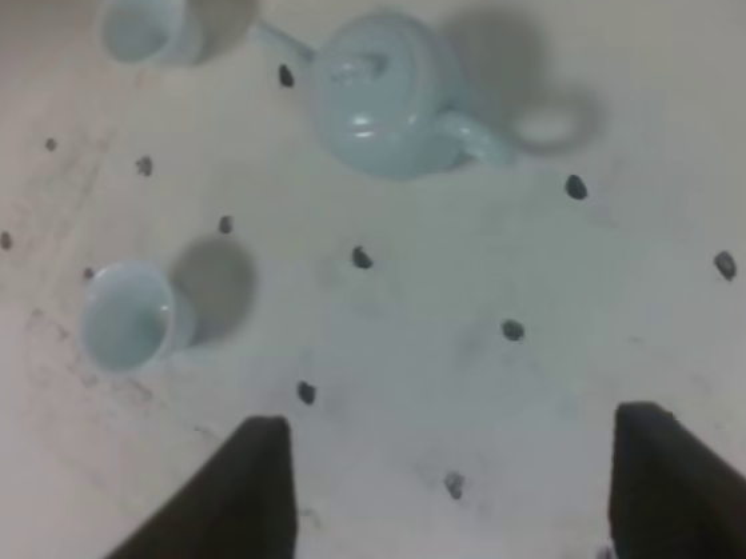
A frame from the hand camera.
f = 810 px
Which is the more distant of the teapot at column 387, row 98 and the cup at column 139, row 319? the cup
How much jaw opening does the cup at column 139, row 319 require? 2.1 inches
I need the actual distance from the teapot at column 387, row 98 to the cup at column 139, row 319, not the on-screen one. 7.5 inches
